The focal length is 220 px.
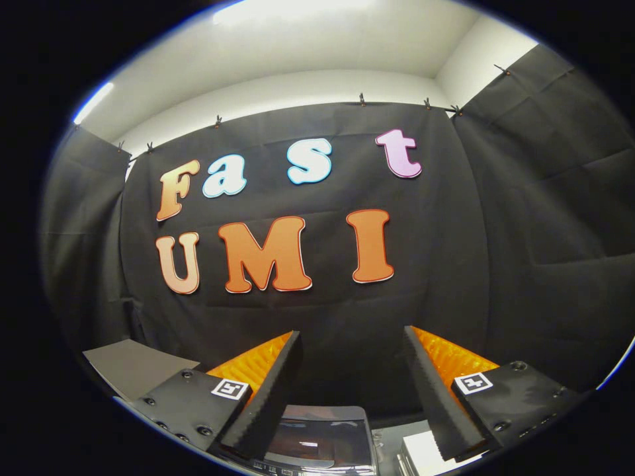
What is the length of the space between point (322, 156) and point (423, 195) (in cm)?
49.2

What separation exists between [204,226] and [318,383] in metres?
0.934

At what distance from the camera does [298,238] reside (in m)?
0.836

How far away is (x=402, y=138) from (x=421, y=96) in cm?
80.6

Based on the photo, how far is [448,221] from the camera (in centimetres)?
81.0

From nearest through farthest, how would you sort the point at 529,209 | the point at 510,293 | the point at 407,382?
the point at 529,209
the point at 510,293
the point at 407,382

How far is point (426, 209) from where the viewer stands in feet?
2.731

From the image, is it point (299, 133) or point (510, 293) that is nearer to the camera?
point (510, 293)

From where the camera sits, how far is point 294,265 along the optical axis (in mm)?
815

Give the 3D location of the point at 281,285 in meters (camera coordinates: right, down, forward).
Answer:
(-0.142, 0.207, 0.803)

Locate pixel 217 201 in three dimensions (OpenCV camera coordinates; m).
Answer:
(-0.471, -0.196, 0.923)

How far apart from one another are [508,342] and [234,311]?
46.55 inches

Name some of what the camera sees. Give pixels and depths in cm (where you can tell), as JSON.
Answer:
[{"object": "black cloth wall", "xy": [517, 264], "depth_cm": 57.3}, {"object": "washing machine", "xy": [319, 439]}]

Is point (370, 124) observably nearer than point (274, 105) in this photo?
Yes

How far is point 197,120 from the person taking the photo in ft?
3.923

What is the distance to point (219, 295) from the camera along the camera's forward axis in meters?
0.831

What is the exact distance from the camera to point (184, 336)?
83.7 centimetres

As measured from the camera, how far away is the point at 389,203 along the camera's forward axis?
0.848 m
